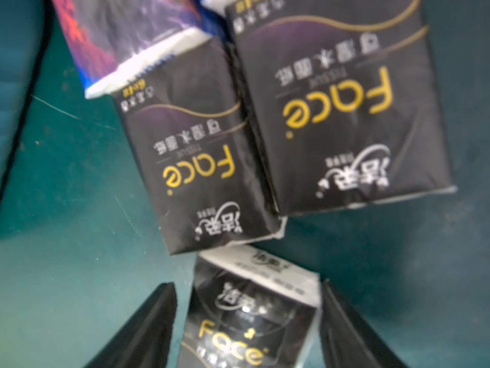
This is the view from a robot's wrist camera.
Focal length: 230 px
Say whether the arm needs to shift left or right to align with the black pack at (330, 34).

right

